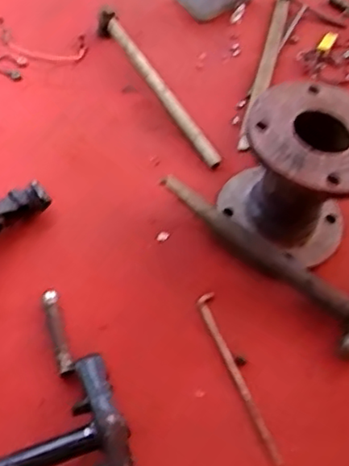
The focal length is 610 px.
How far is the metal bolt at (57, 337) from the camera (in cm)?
80.9
